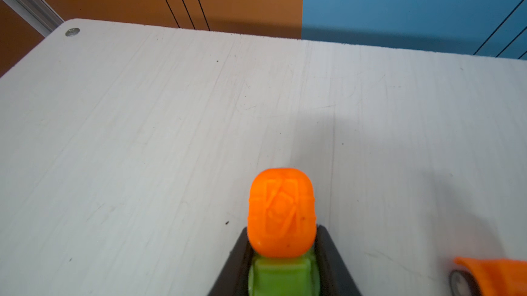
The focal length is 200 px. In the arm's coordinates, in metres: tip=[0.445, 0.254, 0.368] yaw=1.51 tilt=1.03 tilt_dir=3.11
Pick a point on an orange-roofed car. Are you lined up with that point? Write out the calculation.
Orange-roofed car: pixel (281, 206)
Where the gripper would land if it went straight down: (281, 237)
Gap right in the picture ≈ 0.002 m
Gap up in the picture ≈ 0.007 m
Picture right, in the arm's axes = (cos(yaw), sin(yaw)) = (cos(1.51), sin(1.51)) = (0.061, 0.998)
Picture up, in the arm's axes = (-sin(yaw), cos(yaw)) = (-0.998, 0.061)
Move = gap right × picture right + gap up × picture up = 0.002 × (0.061, 0.998) + 0.007 × (-0.998, 0.061) = (-0.007, 0.002) m
New position = tip + move = (0.445, 0.254) + (-0.007, 0.002) = (0.438, 0.256) m
Length of the move = √((-0.007)² + 0.002²) = 0.007 m
Lined up (within 0.02 m)? 0.007 < 0.02, so yes
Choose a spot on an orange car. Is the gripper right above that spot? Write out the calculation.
Orange car: pixel (510, 281)
Where the gripper would land if it went straight down: (281, 237)
Gap right in the picture ≈ 0.082 m
Gap up in the picture ≈ -0.015 m
Picture right, in the arm's axes = (cos(yaw), sin(yaw)) = (cos(1.51), sin(1.51)) = (0.061, 0.998)
Picture up, in the arm's axes = (-sin(yaw), cos(yaw)) = (-0.998, 0.061)
Move = gap right × picture right + gap up × picture up = 0.082 × (0.061, 0.998) + (-0.015) × (-0.998, 0.061) = (0.020, 0.081) m
New position = tip + move = (0.445, 0.254) + (0.020, 0.081) = (0.465, 0.335) m
Length of the move = √(0.020² + 0.081²) = 0.083 m
Lined up (within 0.02 m)? 0.083 ≥ 0.02, so no
